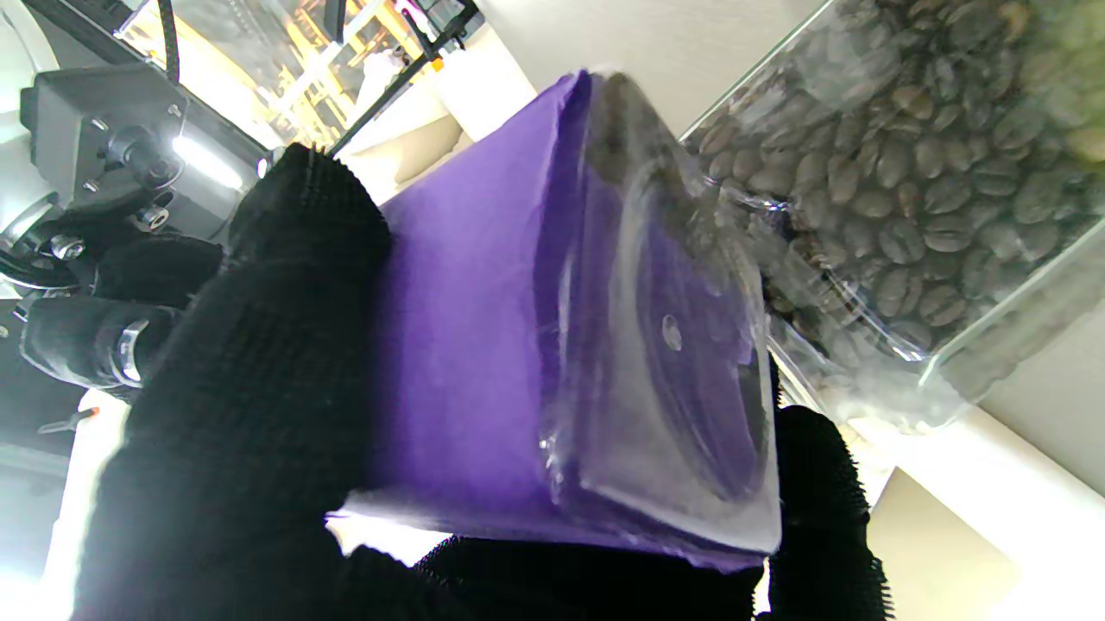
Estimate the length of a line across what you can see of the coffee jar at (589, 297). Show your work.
True size ≈ 6.4 cm
Edge pixels: (559, 542), (618, 73)
Apparent size = √((618 - 559)² + (542 - 73)²) = 473 px
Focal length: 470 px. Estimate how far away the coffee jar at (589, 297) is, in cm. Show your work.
Distance from the camera = focal length · true size / apparent size = 470 · 6.4 / 473 = 6.4 cm
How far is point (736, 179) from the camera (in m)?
0.121
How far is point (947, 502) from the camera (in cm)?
32.7
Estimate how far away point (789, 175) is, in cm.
11.4
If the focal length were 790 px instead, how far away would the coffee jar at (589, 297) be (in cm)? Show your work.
Distance from the camera = focal length · true size / apparent size = 790 · 6.4 / 473 = 10.7 cm
